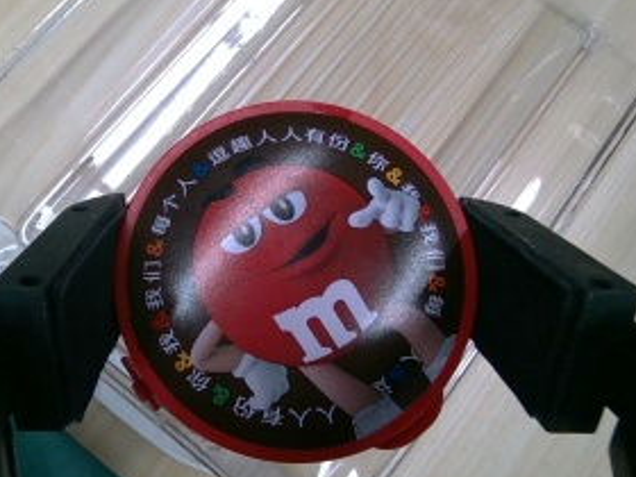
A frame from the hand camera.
the cartoon lid how wide
A rough figure will do. Answer: 57 mm
